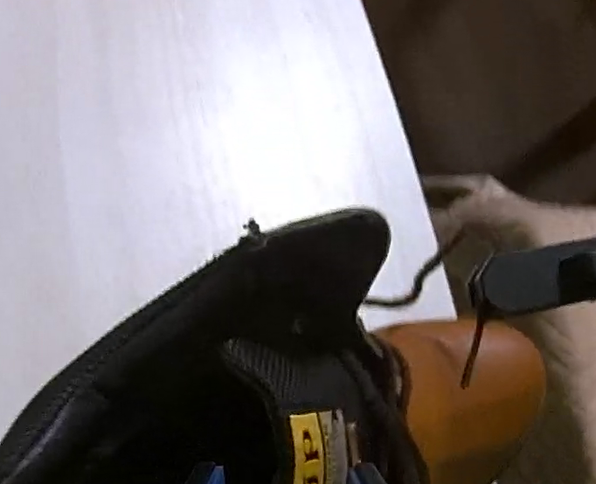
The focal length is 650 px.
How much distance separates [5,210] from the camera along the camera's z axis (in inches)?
12.39

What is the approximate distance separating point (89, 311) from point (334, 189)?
15.7 cm

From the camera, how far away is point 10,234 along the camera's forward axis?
12.24 inches

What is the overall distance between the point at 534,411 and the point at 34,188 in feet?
0.94

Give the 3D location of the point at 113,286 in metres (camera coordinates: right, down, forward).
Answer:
(-0.092, 0.021, 0.319)

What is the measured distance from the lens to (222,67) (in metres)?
0.39

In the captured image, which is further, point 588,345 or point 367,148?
point 588,345

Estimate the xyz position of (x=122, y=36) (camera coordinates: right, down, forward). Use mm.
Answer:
(-105, -127, 378)

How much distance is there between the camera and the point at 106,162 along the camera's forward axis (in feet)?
1.12

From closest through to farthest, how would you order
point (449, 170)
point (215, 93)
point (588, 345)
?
point (215, 93) → point (588, 345) → point (449, 170)

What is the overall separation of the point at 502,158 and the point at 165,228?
1.21 meters

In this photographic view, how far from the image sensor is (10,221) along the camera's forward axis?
1.029 feet

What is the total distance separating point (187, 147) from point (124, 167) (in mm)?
38

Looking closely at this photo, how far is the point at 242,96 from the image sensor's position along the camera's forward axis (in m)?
0.39

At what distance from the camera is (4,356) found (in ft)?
0.94

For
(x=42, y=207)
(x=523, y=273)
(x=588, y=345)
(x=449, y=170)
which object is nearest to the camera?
(x=523, y=273)

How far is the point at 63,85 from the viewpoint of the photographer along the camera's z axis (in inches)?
13.87

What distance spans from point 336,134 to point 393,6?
4.017 ft

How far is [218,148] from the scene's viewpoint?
36.9cm

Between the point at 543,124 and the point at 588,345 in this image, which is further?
the point at 543,124

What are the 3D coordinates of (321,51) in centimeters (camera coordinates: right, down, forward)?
(1.6, -12.7, 42.3)

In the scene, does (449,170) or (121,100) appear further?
(449,170)

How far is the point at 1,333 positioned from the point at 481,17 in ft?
5.18
